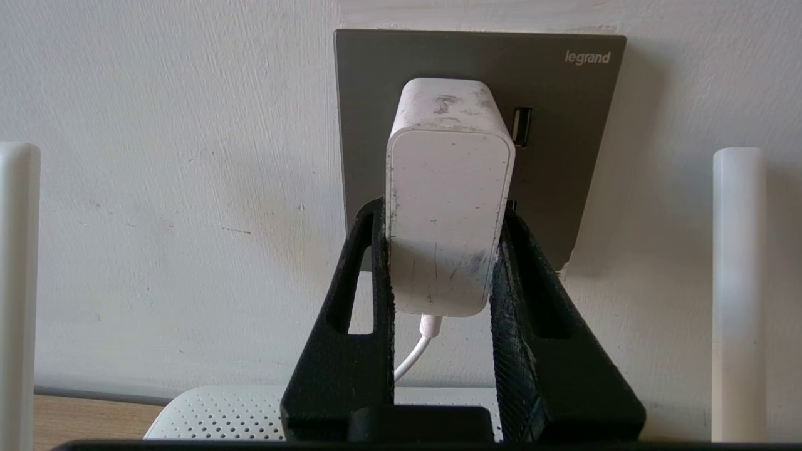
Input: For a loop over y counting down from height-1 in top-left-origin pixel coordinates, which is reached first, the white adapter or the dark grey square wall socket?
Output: The white adapter
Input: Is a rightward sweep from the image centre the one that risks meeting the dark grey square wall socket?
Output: Yes
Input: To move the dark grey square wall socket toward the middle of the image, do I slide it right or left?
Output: Left
